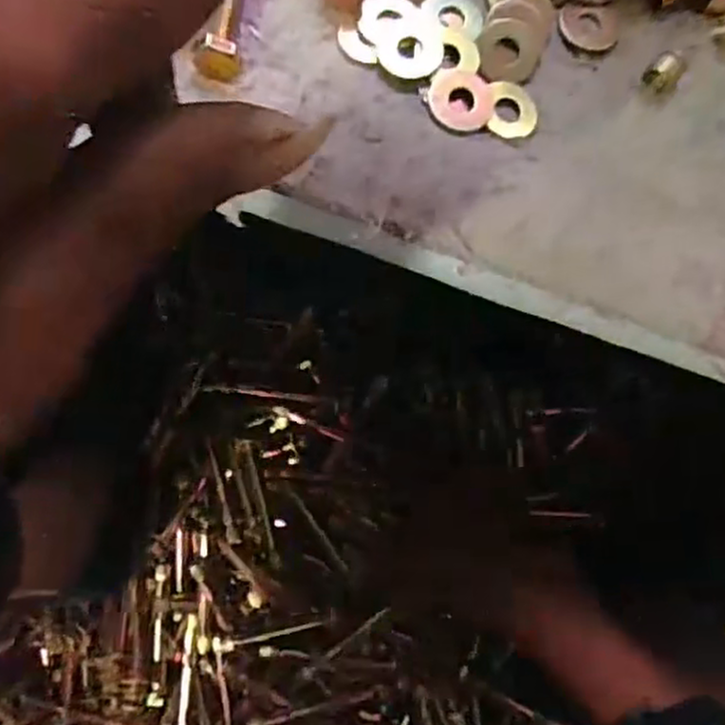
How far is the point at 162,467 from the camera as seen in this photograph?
2.045 feet

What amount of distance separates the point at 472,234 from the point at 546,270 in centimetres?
3.1

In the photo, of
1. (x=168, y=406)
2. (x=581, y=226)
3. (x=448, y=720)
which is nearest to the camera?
(x=581, y=226)

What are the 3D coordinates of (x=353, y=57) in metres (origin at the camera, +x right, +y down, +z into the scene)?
(-0.003, -0.115, 0.276)

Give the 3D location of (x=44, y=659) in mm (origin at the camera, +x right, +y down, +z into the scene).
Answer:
(-261, 243, 600)

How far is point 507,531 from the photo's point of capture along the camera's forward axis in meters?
0.614

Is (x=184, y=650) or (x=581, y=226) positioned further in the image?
(x=184, y=650)

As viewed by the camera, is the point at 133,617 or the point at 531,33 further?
the point at 133,617

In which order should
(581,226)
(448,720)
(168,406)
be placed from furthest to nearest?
(168,406), (448,720), (581,226)

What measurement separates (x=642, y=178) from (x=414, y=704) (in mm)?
446

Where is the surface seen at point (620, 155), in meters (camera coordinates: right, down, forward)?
(0.099, -0.079, 0.281)

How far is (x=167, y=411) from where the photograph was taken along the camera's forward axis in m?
0.626

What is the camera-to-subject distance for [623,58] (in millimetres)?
293

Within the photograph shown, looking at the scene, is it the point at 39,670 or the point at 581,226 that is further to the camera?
the point at 39,670

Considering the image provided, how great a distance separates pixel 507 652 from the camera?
0.596m

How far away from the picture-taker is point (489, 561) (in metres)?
0.609

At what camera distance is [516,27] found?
28.4 cm

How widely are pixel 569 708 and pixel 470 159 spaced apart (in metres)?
0.499

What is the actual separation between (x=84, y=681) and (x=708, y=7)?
625 millimetres

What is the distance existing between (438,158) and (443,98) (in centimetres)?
2.4

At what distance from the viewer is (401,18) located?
280 mm

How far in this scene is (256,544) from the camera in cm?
58.4
